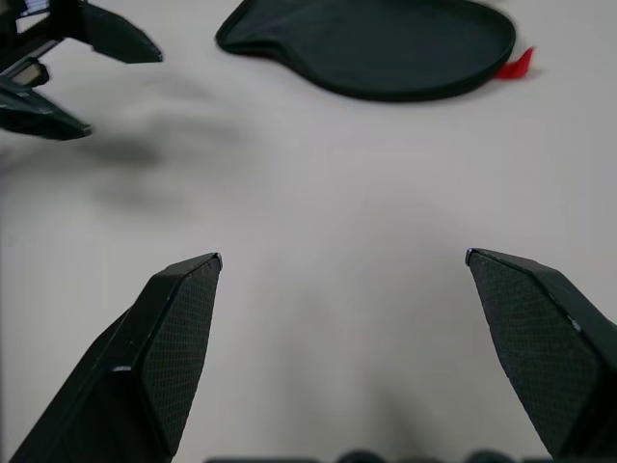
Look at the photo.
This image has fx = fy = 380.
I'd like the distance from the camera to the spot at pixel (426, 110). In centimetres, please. 26.9 cm
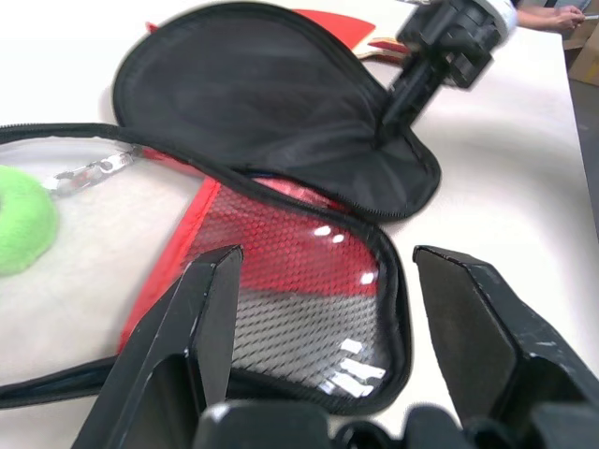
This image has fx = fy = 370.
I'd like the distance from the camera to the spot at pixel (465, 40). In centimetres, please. 23.2 cm
